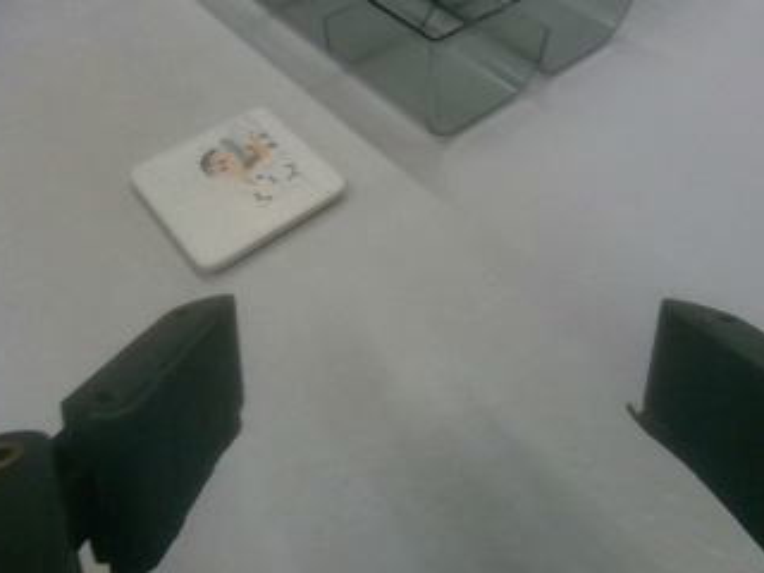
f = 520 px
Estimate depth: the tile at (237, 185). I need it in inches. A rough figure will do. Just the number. 7
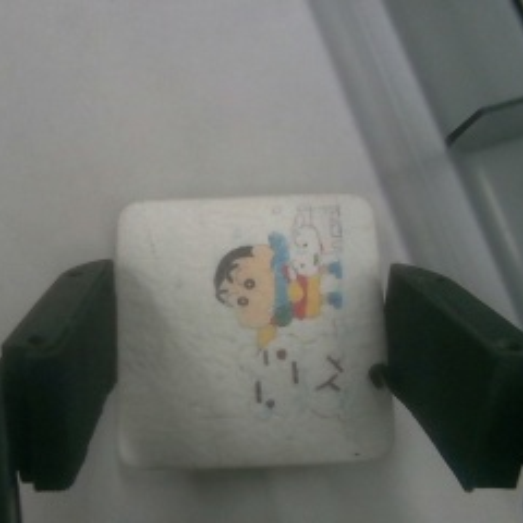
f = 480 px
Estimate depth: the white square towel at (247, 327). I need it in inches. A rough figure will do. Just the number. 3
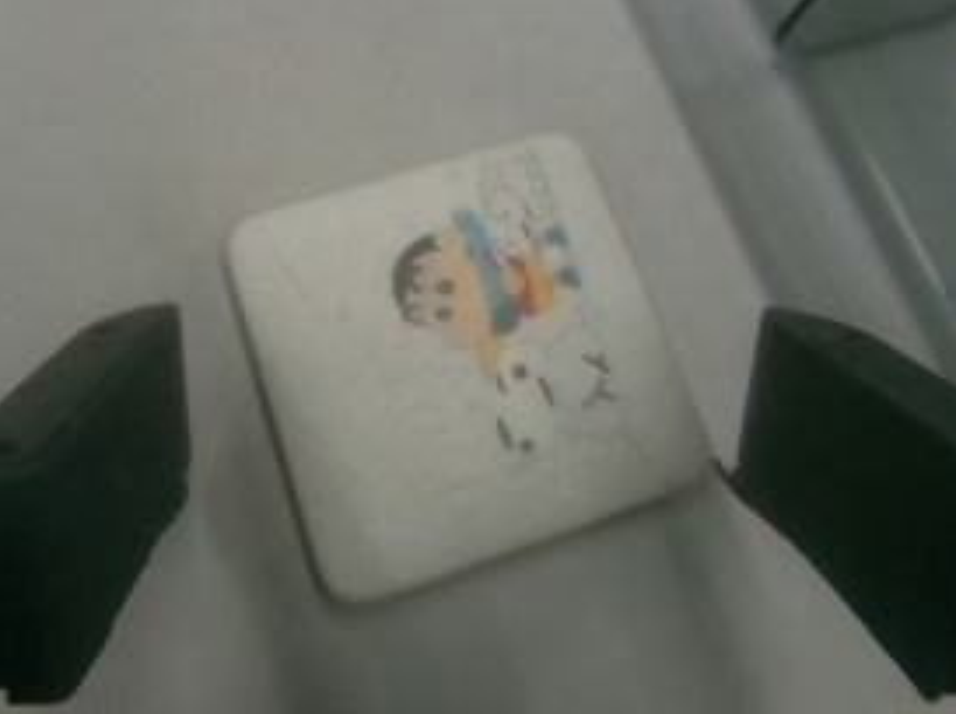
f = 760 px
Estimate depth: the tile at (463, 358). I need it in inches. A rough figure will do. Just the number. 4
